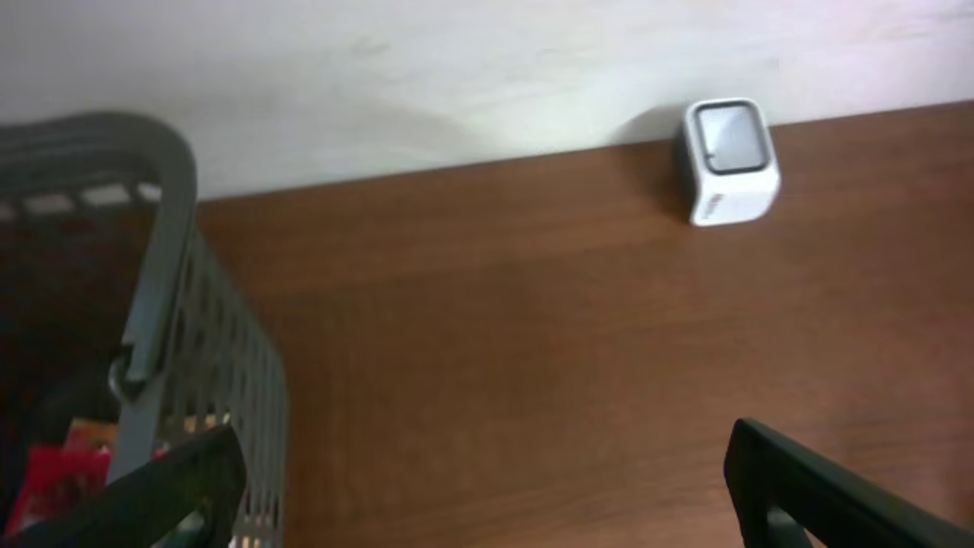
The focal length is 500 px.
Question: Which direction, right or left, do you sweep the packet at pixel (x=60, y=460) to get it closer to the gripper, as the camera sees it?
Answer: right

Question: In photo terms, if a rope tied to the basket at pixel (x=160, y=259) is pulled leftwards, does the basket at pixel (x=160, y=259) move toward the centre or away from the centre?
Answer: away from the centre

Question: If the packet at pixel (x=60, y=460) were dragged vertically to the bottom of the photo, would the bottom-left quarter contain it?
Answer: yes

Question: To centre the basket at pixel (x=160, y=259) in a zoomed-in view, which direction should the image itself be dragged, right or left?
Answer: right

